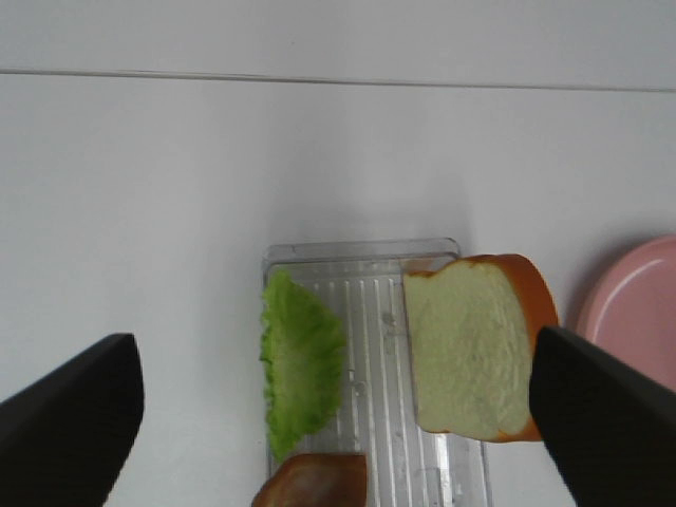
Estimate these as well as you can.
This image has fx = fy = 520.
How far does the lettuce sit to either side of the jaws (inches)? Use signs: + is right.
-0.8
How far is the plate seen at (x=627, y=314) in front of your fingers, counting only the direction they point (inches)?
9.7
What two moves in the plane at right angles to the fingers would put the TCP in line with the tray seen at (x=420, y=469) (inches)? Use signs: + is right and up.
[2.4, -8.2]
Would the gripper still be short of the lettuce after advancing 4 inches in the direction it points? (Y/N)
Y
